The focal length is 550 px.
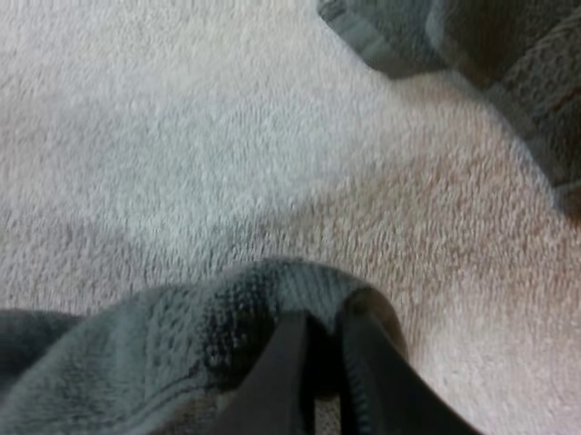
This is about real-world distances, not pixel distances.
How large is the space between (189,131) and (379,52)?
0.111 m

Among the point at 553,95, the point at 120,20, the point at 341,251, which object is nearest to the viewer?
the point at 553,95

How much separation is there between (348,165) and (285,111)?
45 mm

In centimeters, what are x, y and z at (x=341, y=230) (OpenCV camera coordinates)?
(2.2, 0.2, 27.2)

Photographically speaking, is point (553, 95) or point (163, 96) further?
point (163, 96)

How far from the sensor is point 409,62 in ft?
0.852

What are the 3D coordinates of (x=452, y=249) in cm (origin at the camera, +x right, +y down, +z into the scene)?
(7.1, 1.1, 25.5)

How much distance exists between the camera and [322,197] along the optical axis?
27.6 centimetres

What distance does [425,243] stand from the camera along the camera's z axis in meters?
0.259

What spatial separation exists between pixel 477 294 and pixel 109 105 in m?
0.225

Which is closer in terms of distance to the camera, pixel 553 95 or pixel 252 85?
pixel 553 95

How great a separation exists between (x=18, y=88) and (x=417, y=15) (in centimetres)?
24.3

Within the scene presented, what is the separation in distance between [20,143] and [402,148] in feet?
0.757

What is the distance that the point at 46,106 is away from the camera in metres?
0.334

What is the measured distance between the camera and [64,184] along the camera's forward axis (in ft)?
1.071

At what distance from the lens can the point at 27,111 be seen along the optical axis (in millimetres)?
338

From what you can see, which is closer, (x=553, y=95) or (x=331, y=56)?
(x=553, y=95)

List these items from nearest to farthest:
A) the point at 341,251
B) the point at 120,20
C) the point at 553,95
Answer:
1. the point at 553,95
2. the point at 341,251
3. the point at 120,20

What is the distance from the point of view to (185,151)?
30.2 centimetres

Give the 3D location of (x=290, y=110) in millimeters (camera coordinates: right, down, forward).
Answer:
(-3, -60, 285)

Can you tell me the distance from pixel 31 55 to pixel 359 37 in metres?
0.209

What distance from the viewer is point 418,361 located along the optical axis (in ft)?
0.841

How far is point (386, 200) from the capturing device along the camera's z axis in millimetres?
266
